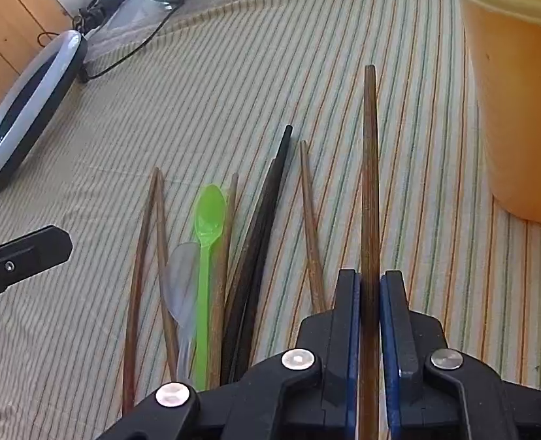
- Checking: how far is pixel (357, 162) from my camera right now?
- 228 mm
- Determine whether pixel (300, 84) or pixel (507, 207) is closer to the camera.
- pixel (507, 207)
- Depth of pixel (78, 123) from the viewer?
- 406 mm
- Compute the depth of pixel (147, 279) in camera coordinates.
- 258 mm
